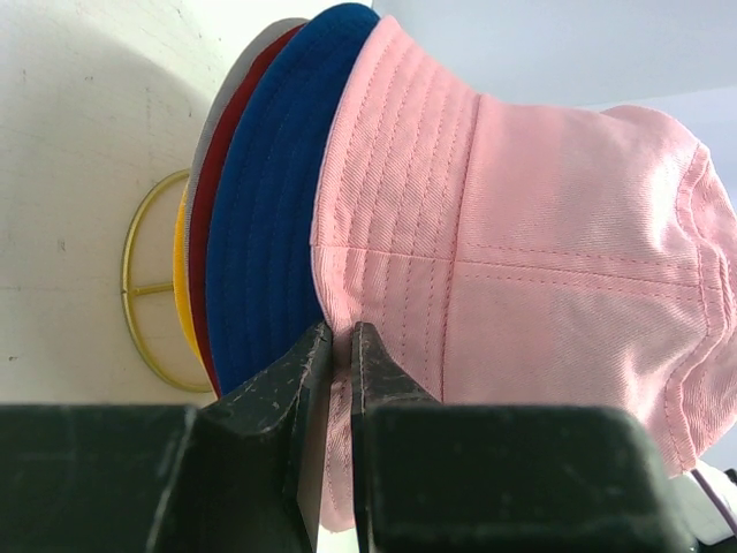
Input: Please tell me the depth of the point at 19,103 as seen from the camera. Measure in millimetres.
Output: Approximately 190 millimetres.
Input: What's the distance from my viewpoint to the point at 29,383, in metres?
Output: It's 0.192 metres away.
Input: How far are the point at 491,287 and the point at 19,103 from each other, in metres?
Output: 0.207 metres or so.
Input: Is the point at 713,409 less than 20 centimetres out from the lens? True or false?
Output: True
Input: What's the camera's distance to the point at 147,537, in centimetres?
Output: About 3.0 centimetres.
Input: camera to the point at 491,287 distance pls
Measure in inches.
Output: Maybe 5.5 inches.
